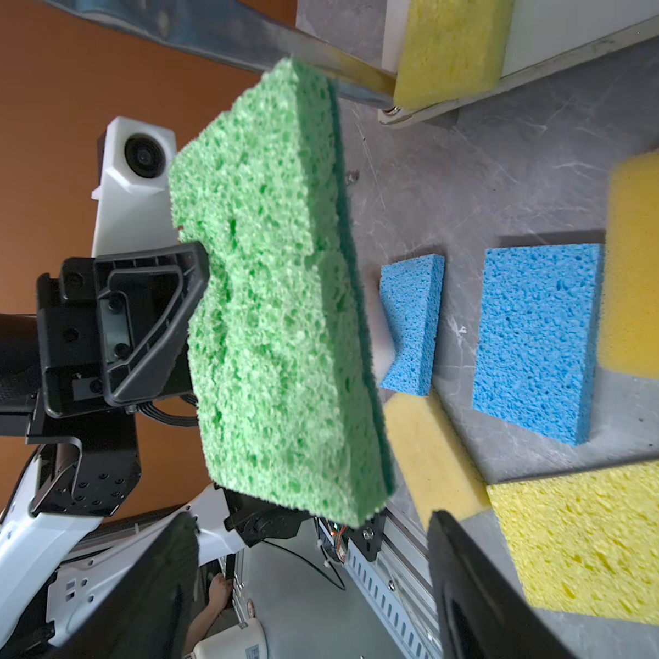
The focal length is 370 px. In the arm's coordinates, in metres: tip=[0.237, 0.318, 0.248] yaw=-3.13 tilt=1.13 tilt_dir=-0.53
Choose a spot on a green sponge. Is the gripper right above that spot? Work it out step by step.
Green sponge: pixel (292, 431)
Where the gripper would land: (344, 518)
Gap right in the picture ≈ -0.016 m
Gap up in the picture ≈ 0.020 m
Picture right, in the arm's axes = (cos(yaw), sin(yaw)) = (cos(-3.13), sin(-3.13)) = (-1.000, -0.012)
Picture up, in the arm's axes = (-sin(yaw), cos(yaw)) = (0.012, -1.000)
Move = gap right * picture right + gap up * picture up = -0.016 * (-1.000, -0.012) + 0.020 * (0.012, -1.000) = (0.016, -0.020) m
Target = tip + move = (0.237, 0.318) + (0.016, -0.020) = (0.253, 0.298) m
Distance to move = sqrt(0.016^2 + (-0.020)^2) = 0.026 m
Lined up (within 0.02 m)? 0.026 >= 0.02, so no
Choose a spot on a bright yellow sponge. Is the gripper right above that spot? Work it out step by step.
Bright yellow sponge: pixel (457, 31)
Where the gripper would land: (344, 518)
Gap right in the picture ≈ -0.068 m (measured parallel to the ground, though from here the point appears right of the landing spot)
Gap up in the picture ≈ 0.220 m
Picture right, in the arm's axes = (cos(yaw), sin(yaw)) = (cos(-3.13), sin(-3.13)) = (-1.000, -0.012)
Picture up, in the arm's axes = (-sin(yaw), cos(yaw)) = (0.012, -1.000)
Move = gap right * picture right + gap up * picture up = -0.068 * (-1.000, -0.012) + 0.220 * (0.012, -1.000) = (0.071, -0.219) m
Target = tip + move = (0.237, 0.318) + (0.071, -0.219) = (0.308, 0.099) m
Distance to move = sqrt(0.071^2 + (-0.219)^2) = 0.230 m
Lined up (within 0.02 m)? 0.230 >= 0.02, so no
